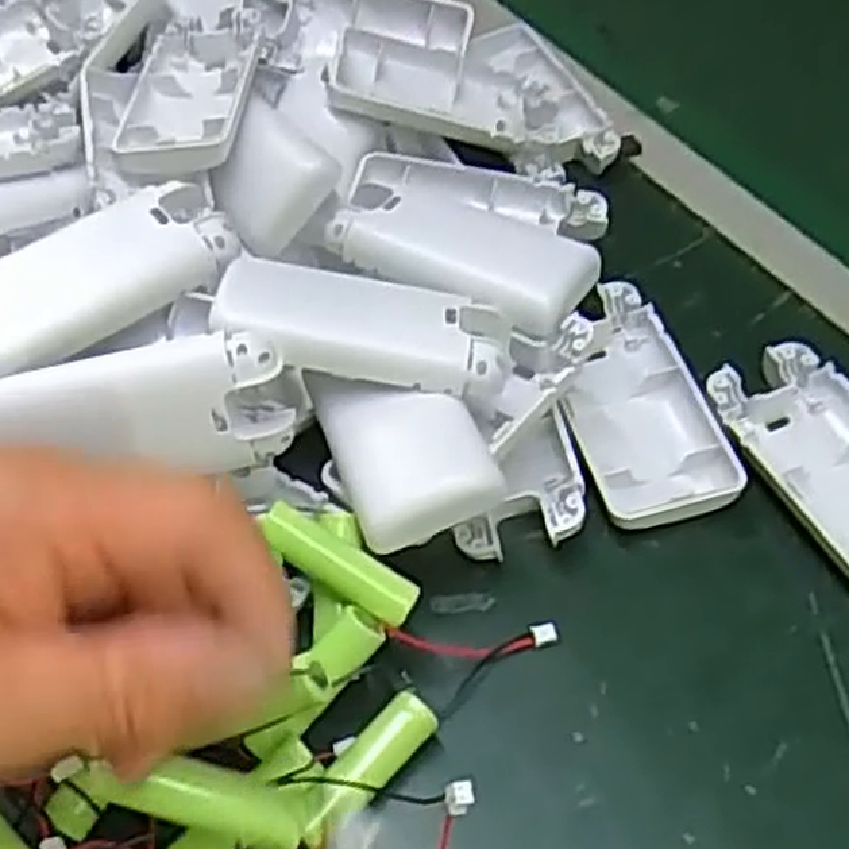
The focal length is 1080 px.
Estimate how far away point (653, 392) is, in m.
0.362
